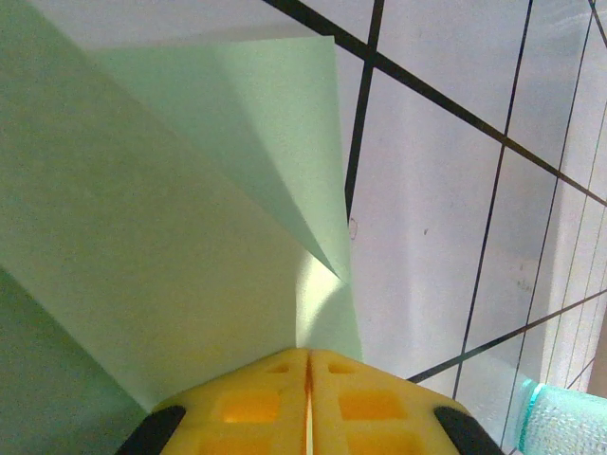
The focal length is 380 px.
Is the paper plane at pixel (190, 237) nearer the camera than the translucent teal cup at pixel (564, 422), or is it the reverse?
The paper plane.
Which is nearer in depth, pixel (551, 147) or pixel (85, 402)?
Pixel (85, 402).
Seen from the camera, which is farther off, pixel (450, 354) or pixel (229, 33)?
Pixel (450, 354).
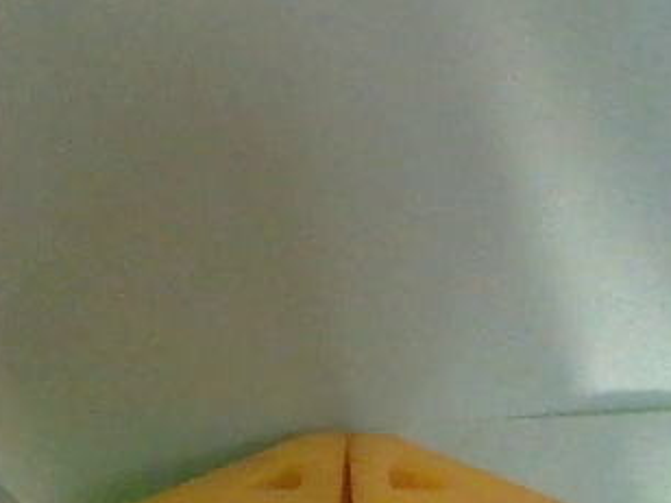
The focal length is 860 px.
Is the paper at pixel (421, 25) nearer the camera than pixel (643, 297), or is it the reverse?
The paper at pixel (421, 25).
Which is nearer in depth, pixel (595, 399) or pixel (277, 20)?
Pixel (277, 20).
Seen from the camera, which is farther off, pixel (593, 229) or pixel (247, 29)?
Pixel (593, 229).
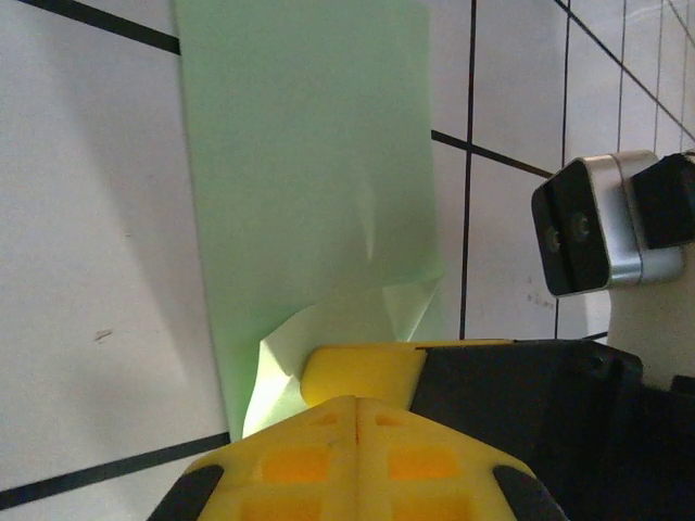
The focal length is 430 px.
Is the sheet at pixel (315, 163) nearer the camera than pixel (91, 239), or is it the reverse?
Pixel (91, 239).
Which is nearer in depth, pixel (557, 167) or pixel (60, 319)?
Pixel (60, 319).
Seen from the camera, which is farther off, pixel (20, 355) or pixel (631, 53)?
Pixel (631, 53).
